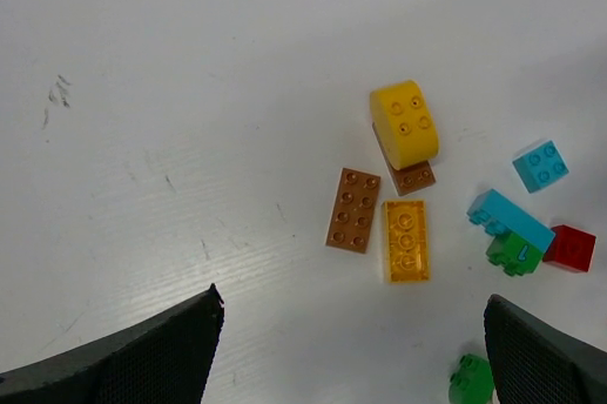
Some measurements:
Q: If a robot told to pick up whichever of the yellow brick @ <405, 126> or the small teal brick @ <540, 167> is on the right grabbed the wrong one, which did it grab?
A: The yellow brick.
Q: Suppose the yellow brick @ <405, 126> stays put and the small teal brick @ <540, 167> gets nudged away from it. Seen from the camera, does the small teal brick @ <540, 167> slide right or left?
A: Right.
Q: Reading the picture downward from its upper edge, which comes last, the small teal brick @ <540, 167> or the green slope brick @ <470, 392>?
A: The green slope brick.
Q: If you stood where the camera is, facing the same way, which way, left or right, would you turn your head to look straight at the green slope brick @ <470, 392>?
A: Right.
